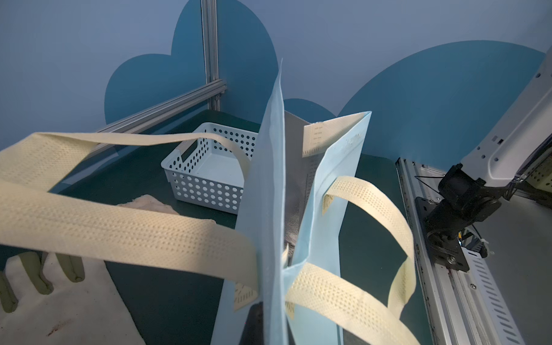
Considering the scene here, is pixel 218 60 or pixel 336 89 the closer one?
pixel 336 89

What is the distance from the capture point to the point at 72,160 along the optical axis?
0.372ft

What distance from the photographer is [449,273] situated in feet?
1.277

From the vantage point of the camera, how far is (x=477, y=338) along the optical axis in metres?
0.306

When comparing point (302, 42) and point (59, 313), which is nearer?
point (59, 313)

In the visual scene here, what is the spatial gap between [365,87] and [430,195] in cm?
35.2

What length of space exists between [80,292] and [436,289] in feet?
1.843

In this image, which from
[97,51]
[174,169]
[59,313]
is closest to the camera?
[59,313]

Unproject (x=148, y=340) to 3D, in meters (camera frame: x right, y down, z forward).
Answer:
(-0.160, 0.197, 0.235)

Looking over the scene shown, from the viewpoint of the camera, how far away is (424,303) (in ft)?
1.107

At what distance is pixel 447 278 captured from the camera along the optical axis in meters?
0.376

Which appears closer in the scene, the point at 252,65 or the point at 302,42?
the point at 302,42

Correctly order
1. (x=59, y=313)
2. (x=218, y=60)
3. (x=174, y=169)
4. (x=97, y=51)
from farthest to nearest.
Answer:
(x=218, y=60) → (x=97, y=51) → (x=174, y=169) → (x=59, y=313)

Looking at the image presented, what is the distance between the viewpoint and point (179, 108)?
0.605 metres

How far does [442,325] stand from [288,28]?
757mm

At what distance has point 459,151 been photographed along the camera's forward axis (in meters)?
0.661

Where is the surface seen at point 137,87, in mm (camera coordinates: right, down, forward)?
(-341, -194, 515)

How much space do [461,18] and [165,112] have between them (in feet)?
2.554

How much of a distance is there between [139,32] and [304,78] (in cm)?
46.2

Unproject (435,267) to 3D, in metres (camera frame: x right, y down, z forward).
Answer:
(0.311, 0.174, 0.390)

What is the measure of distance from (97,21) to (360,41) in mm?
623

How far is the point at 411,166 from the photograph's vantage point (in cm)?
67.4

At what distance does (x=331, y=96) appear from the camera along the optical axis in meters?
0.707
